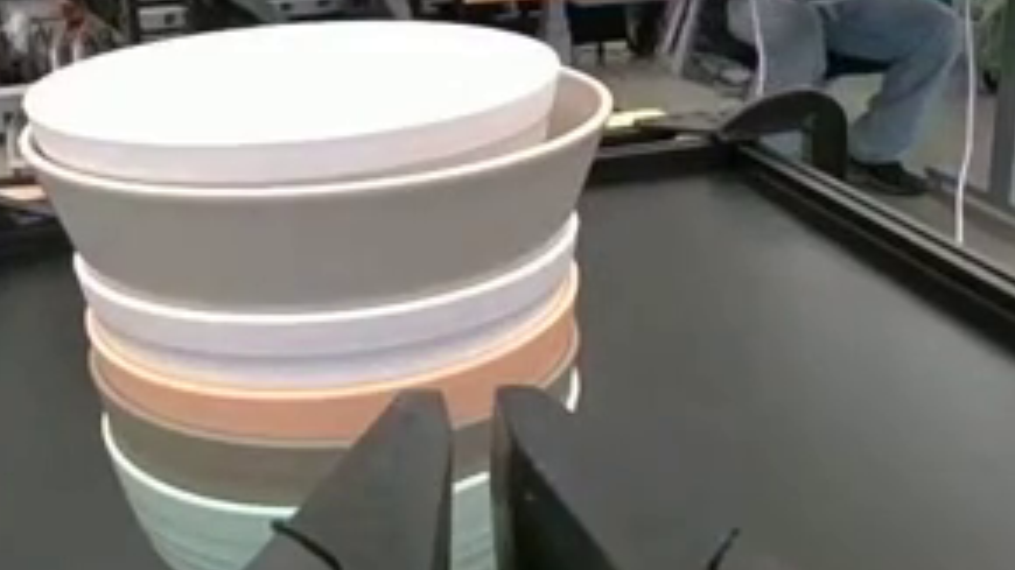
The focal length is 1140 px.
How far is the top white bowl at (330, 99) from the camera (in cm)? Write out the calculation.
True size ≈ 13.3 cm
Opposite edges: (33, 122), (554, 85)
Size in the image = √((554 - 33)² + (122 - 85)²) = 522 px
Distance = focal length · true size / size in the image = 1140 · 13.3 / 522 = 29.0 cm
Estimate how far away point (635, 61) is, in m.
3.51
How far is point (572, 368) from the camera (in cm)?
33.8
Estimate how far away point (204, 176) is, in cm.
26.6
